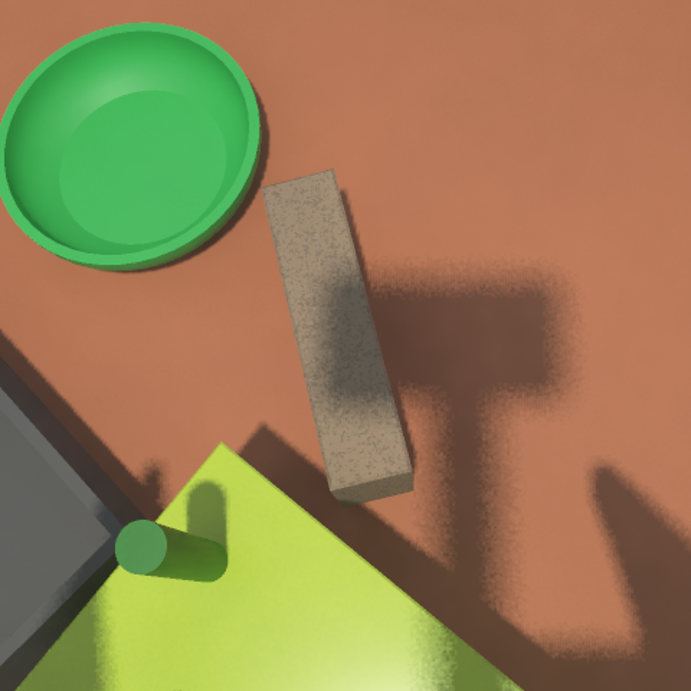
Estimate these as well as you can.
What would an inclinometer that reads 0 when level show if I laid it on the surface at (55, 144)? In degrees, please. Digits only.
34
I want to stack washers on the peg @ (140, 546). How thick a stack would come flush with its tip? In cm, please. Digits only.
4.4
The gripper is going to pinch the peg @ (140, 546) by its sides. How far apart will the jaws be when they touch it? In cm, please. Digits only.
0.8
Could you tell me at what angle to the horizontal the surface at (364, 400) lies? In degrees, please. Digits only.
0
